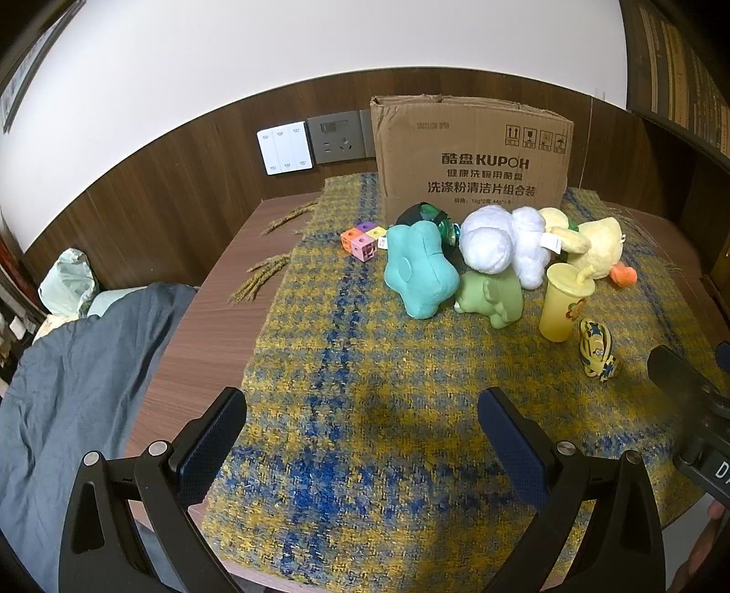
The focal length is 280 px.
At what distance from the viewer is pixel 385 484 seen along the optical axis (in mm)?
148

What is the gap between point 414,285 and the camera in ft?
0.701

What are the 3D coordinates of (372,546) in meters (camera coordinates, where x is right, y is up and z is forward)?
(0.007, -0.138, 0.121)

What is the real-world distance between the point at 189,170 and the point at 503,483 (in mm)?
674

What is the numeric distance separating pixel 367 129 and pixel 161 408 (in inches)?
18.55

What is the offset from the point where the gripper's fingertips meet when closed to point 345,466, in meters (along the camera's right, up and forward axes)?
(-0.010, -0.065, 0.028)

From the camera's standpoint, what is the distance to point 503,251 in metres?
0.177

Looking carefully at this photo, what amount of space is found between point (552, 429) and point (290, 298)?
0.836 ft

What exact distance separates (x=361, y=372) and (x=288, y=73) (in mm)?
492

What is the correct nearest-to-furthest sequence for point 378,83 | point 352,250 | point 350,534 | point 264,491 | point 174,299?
point 350,534 < point 264,491 < point 352,250 < point 378,83 < point 174,299

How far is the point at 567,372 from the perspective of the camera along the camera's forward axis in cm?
17.4

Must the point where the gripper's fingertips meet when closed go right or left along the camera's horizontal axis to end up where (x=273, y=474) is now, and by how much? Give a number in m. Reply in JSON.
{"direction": "left", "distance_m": 0.059}

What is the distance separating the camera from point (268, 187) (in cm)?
47.9

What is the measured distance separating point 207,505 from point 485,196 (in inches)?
15.78

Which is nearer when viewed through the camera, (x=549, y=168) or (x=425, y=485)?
(x=425, y=485)

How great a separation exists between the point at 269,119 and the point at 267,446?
475mm

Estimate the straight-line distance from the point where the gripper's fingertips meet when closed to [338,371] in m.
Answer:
0.082

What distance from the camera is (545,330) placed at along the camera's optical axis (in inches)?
7.73

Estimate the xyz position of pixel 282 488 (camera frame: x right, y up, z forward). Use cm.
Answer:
(-5.2, -11.6, 15.1)

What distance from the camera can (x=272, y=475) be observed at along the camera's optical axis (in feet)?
0.516

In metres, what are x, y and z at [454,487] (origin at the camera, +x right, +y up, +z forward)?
(0.057, -0.109, 0.140)

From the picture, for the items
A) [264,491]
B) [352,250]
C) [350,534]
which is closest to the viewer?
[350,534]

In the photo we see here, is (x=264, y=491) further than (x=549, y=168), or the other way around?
(x=549, y=168)

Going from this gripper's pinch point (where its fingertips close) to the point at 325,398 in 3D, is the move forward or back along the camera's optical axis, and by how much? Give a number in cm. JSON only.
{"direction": "forward", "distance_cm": 6.4}

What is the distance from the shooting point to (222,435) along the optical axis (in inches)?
3.22

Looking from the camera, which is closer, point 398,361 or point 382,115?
point 398,361

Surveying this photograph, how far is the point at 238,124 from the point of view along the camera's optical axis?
0.384 m
